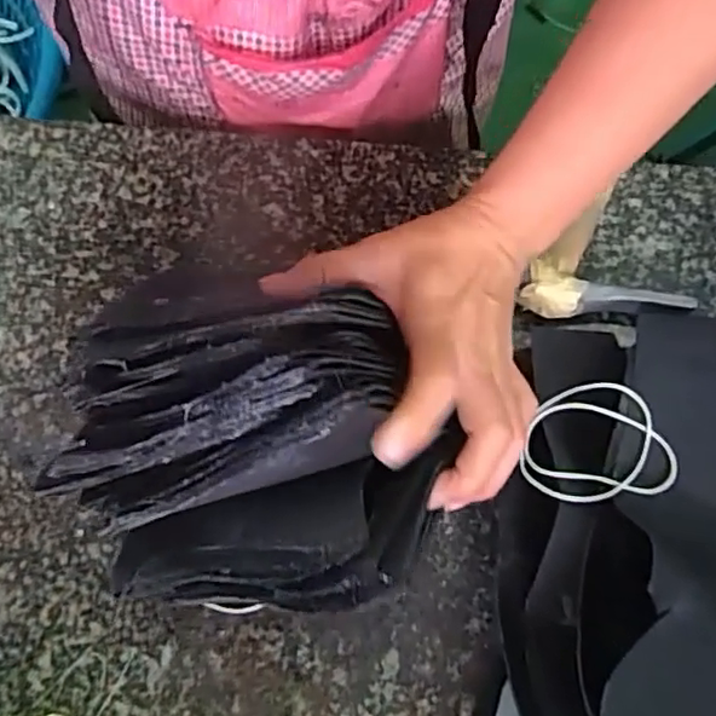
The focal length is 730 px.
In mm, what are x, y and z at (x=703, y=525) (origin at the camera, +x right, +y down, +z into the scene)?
(156, 76, 331)

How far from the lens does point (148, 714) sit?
0.331m

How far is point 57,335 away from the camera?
0.392 m

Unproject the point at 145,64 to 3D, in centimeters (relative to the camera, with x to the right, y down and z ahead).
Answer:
(-12.3, -17.1, 42.6)

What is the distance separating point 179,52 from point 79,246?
0.399ft

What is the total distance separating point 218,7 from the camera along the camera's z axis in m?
0.371

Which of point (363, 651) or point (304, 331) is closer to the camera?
point (304, 331)

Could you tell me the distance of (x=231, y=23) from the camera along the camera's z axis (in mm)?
381

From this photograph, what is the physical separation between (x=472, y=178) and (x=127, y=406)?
9.63 inches

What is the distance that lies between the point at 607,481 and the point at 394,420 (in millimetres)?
129

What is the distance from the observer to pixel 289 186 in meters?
0.429

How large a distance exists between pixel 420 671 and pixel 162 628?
122mm

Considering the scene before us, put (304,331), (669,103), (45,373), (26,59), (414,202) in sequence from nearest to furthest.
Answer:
1. (304,331)
2. (669,103)
3. (45,373)
4. (414,202)
5. (26,59)

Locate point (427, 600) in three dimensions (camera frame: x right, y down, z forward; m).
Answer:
(0.034, 0.117, 0.353)

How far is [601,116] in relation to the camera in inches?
12.09

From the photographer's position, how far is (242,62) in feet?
1.312

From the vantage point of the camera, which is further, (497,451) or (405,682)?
(405,682)

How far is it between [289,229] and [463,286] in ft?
0.473

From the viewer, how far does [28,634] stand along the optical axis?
0.341 meters

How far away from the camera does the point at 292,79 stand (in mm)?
406

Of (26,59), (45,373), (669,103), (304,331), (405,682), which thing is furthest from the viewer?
(26,59)

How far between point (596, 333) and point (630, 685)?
0.190 meters
